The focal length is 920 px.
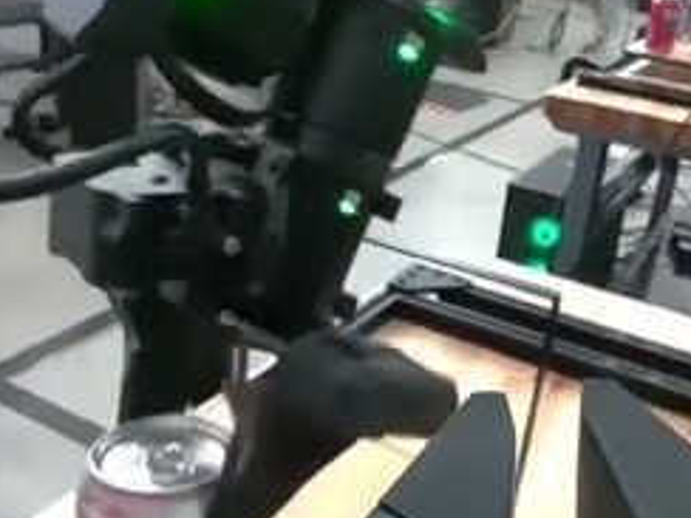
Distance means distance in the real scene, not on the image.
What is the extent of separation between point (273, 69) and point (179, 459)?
150mm

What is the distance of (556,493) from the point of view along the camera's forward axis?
0.09 metres

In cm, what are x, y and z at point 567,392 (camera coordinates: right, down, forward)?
(18.0, 10.7, 72.6)

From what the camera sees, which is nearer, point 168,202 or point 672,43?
point 168,202

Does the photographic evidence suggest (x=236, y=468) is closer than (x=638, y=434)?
No

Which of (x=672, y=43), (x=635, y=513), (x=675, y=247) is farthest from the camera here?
(x=675, y=247)

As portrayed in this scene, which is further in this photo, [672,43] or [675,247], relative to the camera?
[675,247]

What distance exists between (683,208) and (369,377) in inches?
112.99

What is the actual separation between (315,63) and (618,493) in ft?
0.88

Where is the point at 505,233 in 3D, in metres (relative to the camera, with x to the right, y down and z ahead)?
(0.436, -0.069, 2.451)

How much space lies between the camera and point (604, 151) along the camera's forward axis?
182.4 centimetres

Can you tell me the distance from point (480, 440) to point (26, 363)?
2.46 metres

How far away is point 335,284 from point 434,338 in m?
0.47

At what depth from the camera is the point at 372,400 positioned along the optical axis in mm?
278

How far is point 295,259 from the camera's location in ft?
1.11

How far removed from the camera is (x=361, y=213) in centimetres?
34.1

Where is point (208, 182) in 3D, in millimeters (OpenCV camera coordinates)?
(-47, -27, 327)

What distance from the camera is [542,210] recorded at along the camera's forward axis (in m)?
2.35

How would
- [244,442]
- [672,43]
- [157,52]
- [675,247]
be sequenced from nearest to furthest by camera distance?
[157,52] → [244,442] → [672,43] → [675,247]

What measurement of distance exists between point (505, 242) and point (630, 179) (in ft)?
1.20

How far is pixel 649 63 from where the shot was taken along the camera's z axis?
2.03 metres

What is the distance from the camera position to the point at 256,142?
33.8 cm

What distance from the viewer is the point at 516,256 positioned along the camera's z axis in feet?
7.95
